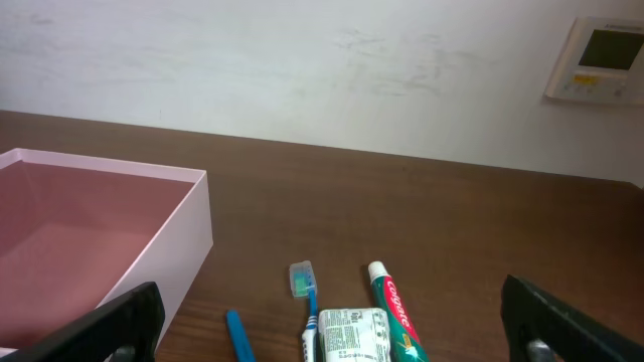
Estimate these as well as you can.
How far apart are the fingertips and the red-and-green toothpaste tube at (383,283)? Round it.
I estimate 23 cm.
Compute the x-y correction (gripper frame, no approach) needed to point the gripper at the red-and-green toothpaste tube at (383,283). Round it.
Shift 6 cm right and 14 cm down.
